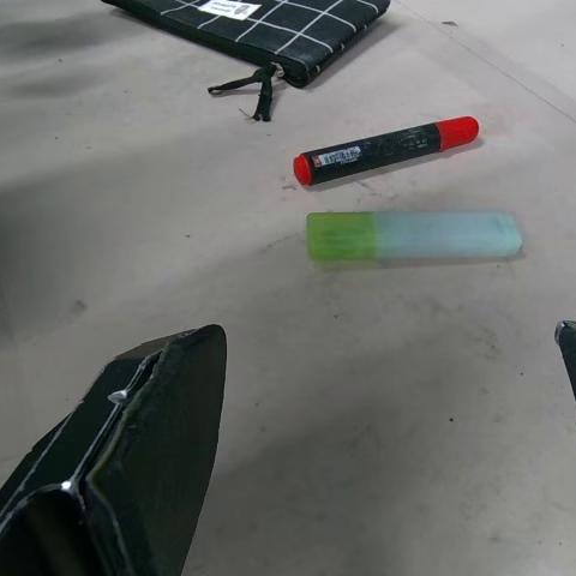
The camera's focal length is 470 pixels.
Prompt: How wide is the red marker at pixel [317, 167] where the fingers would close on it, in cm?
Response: Just about 1.6 cm.

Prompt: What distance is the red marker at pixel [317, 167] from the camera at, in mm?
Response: That's 254 mm.

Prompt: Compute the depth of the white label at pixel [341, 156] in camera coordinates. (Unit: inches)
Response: 10.2 in or so.

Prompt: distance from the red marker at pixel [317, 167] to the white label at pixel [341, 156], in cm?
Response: About 1.6 cm, straight-line.

